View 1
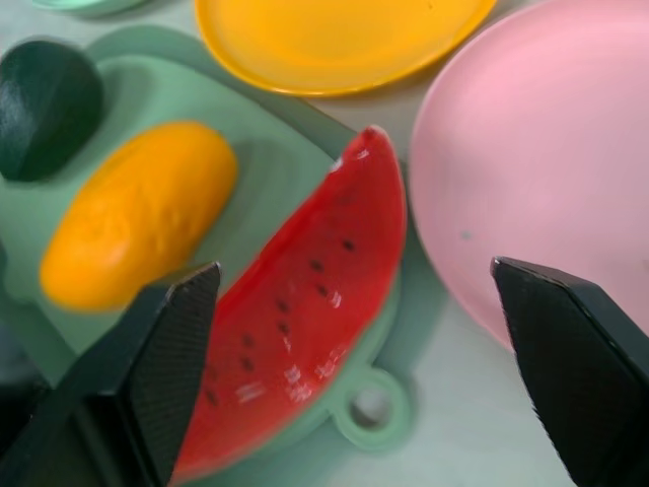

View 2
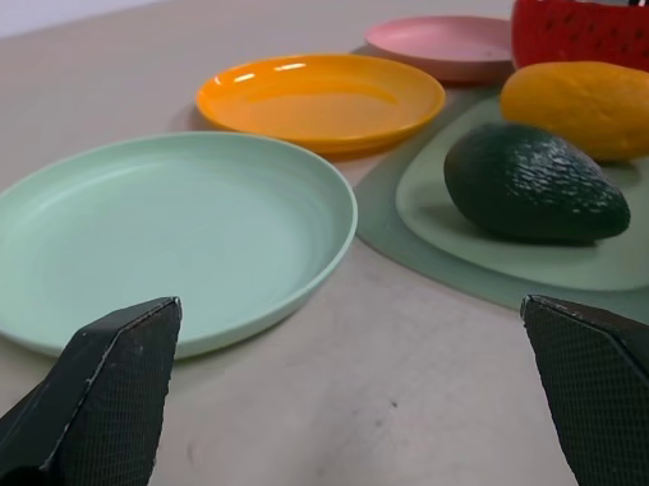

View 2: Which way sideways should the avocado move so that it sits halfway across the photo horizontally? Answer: left
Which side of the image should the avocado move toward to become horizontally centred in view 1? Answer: right
